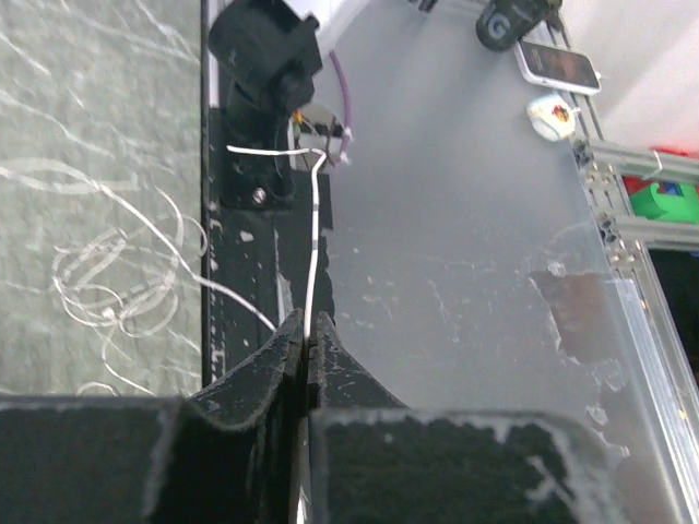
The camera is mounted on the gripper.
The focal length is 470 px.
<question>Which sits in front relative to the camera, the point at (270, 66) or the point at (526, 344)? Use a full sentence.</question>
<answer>Weighing the point at (270, 66) against the point at (526, 344) for camera distance, the nearer is the point at (270, 66).</answer>
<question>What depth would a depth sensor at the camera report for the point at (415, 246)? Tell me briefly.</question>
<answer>The point at (415, 246) sits 51.0 cm from the camera.</answer>
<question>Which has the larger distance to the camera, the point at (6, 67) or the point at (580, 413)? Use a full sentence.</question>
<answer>Of the point at (6, 67) and the point at (580, 413), the one farther from the camera is the point at (580, 413).</answer>
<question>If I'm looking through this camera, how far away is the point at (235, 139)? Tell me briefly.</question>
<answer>The depth of the point at (235, 139) is 46.1 cm.</answer>
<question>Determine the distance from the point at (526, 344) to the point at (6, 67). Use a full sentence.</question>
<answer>The 3D distance between the point at (526, 344) and the point at (6, 67) comes to 58.3 cm.</answer>
